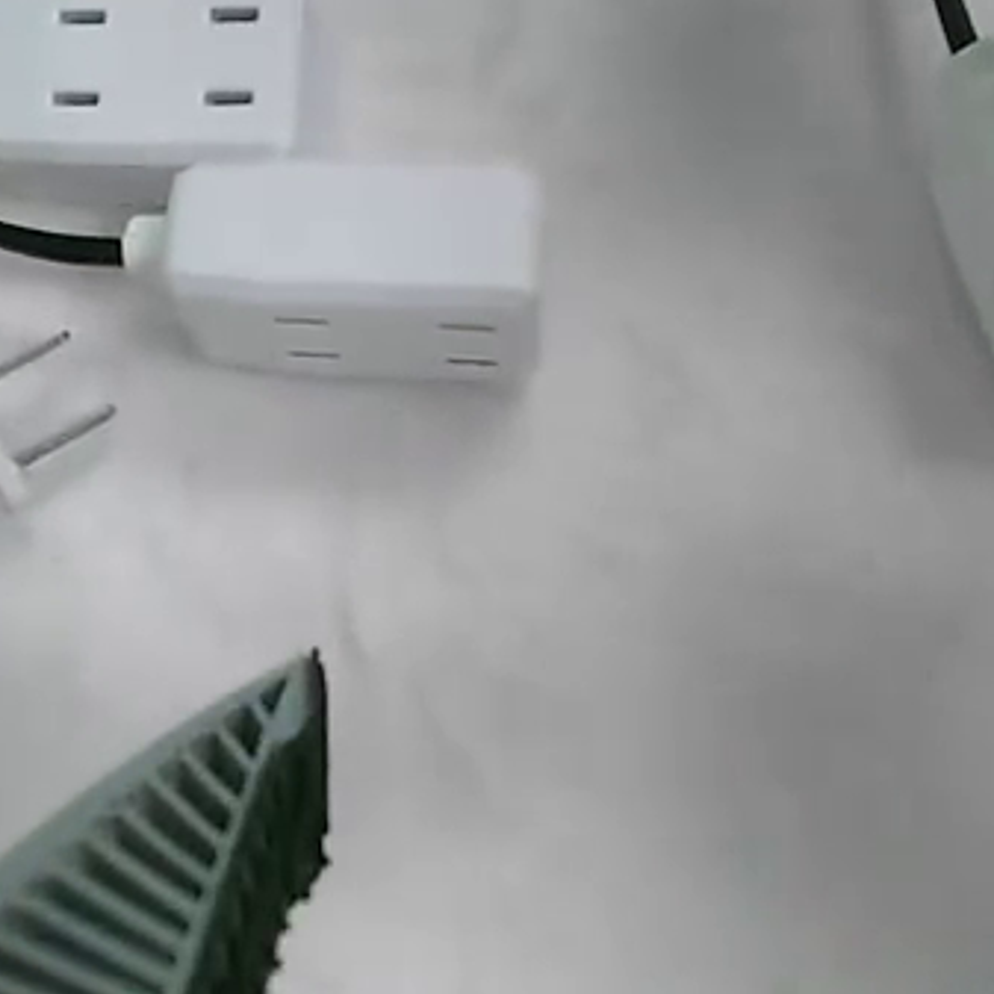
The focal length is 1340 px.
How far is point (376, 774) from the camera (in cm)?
17.6
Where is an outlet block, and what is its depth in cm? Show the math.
Position in the image: (349, 272)
Edge pixels: (154, 263), (534, 277)
Size in the image = sqrt((534 - 154)^2 + (277 - 263)^2) = 380 px
True size: about 4.6 cm
Distance = focal length * true size / size in the image = 1340 * 4.6 / 380 = 16.2 cm
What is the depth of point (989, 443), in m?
0.173
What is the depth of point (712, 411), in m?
0.177
